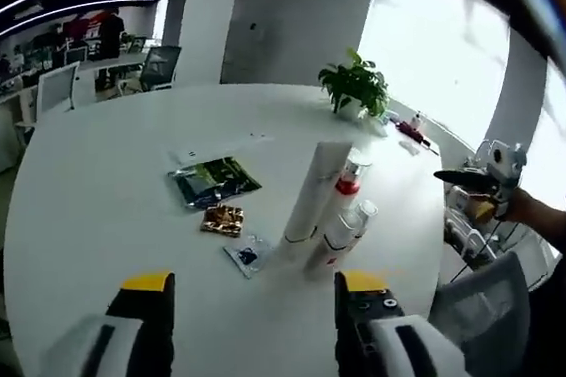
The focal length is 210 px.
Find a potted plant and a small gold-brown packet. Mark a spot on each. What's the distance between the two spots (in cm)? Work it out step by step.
Potted plant: at (355, 89), depth ≈ 84.9 cm
Small gold-brown packet: at (221, 221), depth ≈ 33.2 cm
Difference across the image ≈ 71.3 cm
Depth difference = 84.9 − 33.2 = 51.7 cm
Total distance = √(difference across the image² + depth difference²) = √(71.3² + 51.7²) = 88.1 cm
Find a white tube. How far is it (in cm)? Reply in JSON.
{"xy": [316, 189], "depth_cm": 23.2}
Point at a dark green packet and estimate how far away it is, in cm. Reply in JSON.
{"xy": [213, 179], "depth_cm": 41.1}
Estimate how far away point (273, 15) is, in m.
2.485
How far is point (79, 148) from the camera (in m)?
0.409
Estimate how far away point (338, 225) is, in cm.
22.2
